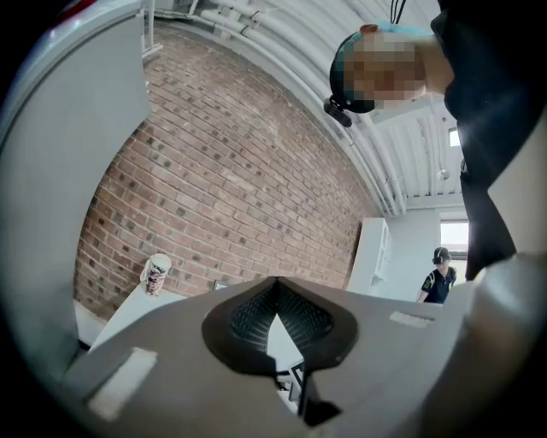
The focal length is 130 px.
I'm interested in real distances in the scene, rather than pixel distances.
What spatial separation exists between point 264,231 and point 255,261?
0.617 ft

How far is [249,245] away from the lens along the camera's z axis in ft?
2.38

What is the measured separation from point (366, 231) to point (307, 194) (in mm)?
953

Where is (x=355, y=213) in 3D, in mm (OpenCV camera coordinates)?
(963, -46, 1411)

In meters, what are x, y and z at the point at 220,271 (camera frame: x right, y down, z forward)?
(-0.293, 0.291, 0.630)

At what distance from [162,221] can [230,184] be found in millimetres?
387

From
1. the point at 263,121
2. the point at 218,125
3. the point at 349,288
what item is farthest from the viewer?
the point at 349,288

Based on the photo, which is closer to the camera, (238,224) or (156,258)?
(156,258)

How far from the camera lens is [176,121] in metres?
0.50

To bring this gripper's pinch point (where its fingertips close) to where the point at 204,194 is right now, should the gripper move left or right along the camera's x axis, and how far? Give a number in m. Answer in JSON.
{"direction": "left", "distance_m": 0.361}

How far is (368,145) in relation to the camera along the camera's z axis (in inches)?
43.84

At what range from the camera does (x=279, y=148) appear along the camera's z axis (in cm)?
84.3

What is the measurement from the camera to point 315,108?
3.404 ft

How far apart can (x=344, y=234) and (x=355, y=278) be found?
19.73 inches

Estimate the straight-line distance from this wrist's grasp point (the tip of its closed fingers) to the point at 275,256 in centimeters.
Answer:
73.3

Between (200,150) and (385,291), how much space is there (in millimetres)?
2729

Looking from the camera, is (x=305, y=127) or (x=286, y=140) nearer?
(x=286, y=140)

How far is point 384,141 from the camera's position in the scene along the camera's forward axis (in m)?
1.23

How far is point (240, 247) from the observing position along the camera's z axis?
69.6 centimetres

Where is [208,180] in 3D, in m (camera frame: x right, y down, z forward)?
(-0.342, -0.186, 0.607)

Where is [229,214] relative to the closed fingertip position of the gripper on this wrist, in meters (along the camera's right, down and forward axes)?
(-0.250, -0.069, 0.557)

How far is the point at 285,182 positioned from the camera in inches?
33.91

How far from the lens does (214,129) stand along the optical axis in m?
0.61

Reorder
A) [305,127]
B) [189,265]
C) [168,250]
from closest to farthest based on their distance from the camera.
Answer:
[168,250] < [189,265] < [305,127]

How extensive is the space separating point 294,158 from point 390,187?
1680mm

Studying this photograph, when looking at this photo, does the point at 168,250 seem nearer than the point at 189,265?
Yes

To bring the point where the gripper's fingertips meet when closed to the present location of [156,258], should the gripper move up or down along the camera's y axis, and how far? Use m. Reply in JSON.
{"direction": "down", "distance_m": 0.115}
